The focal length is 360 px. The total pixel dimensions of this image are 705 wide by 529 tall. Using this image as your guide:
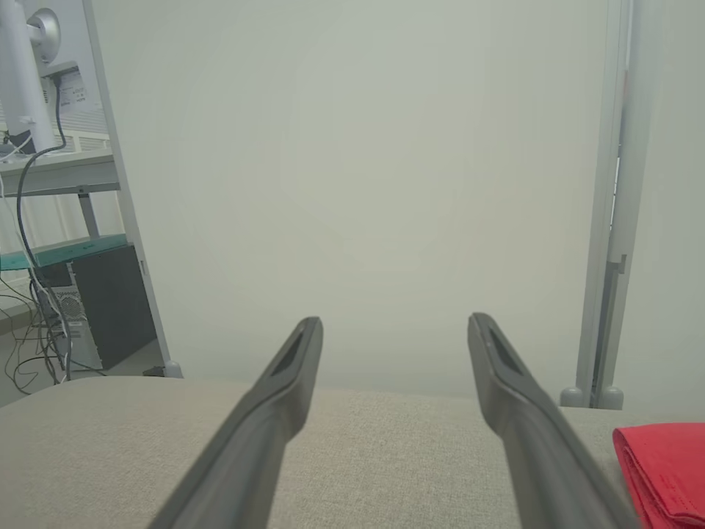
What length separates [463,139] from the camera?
0.636m

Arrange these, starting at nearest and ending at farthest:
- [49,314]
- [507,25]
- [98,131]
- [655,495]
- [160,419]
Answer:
[655,495], [160,419], [507,25], [98,131], [49,314]

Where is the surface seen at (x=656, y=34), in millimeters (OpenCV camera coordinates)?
(463, -356, 520)

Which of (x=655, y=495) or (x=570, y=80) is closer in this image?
(x=655, y=495)

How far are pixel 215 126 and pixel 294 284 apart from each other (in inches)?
13.93

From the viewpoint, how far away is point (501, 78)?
602mm

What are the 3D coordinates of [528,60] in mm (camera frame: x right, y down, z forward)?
(286, -333, 585)

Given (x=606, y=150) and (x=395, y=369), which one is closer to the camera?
(x=606, y=150)

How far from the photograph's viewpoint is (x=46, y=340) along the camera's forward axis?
1402mm

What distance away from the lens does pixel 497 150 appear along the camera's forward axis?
2.034 ft

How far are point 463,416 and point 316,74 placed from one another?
0.631 metres

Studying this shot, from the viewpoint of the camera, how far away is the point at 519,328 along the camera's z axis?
25.59 inches

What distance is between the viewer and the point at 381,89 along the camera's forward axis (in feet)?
2.184

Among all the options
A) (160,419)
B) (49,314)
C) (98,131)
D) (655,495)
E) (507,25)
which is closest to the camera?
(655,495)

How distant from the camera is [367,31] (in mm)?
657

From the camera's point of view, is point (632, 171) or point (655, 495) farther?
point (632, 171)

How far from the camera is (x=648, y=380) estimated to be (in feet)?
1.934

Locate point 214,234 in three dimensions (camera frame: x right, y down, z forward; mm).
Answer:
(-297, -64, 826)

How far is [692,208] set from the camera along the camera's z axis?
20.96 inches

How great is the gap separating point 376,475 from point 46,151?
1114mm

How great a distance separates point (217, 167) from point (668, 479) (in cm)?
84.1

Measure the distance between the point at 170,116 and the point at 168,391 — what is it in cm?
55.9

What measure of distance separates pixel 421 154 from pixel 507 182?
0.160 meters
